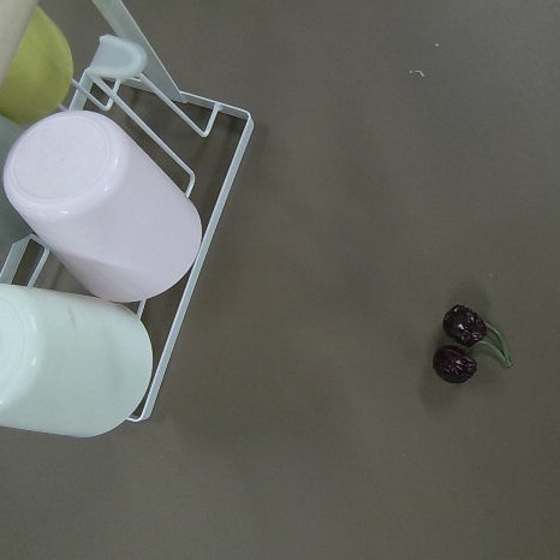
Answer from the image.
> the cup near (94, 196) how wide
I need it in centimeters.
6.1 centimeters
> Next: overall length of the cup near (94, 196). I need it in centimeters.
10.0 centimeters
